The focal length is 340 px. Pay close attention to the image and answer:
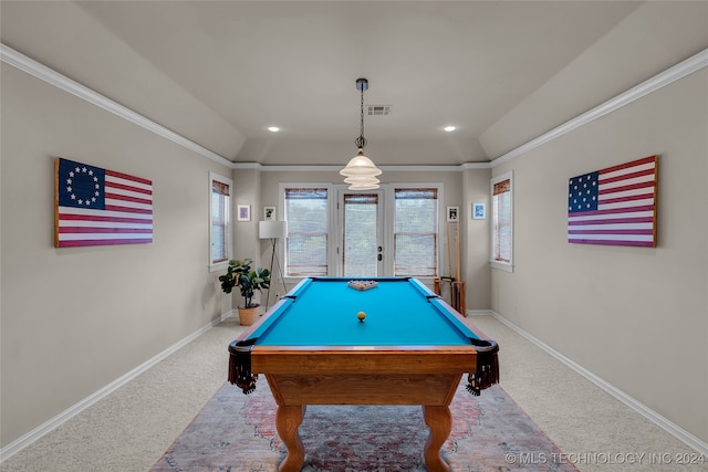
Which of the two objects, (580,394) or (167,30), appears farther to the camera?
(580,394)

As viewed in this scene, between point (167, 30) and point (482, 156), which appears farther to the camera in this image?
point (482, 156)

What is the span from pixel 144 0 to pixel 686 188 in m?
3.63

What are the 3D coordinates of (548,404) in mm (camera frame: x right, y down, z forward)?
(1532, 1327, 2646)

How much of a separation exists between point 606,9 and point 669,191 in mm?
1293

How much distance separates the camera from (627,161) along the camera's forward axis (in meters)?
2.70

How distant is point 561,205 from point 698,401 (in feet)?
6.51

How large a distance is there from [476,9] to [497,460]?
2.78 meters

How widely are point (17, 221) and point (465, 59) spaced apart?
3.38 metres

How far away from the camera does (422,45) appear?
2529mm

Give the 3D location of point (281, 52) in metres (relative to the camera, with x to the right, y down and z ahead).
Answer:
(-0.57, -1.44, 2.62)

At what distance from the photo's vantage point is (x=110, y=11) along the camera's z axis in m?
2.11

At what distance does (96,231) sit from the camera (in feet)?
8.93

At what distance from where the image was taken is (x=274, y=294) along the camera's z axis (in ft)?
18.6

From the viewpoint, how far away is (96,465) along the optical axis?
195 centimetres

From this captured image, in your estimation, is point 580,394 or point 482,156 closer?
point 580,394

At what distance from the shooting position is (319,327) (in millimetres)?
1966

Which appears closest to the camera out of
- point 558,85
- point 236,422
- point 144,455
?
point 144,455

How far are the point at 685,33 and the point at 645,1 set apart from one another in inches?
13.5

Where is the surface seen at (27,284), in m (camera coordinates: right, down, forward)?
(-2.14, 0.32, 2.19)

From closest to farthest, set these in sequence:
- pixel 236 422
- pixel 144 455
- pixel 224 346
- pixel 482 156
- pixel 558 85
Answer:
pixel 144 455 < pixel 236 422 < pixel 558 85 < pixel 224 346 < pixel 482 156

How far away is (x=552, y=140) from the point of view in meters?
3.71

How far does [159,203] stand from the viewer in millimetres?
3609
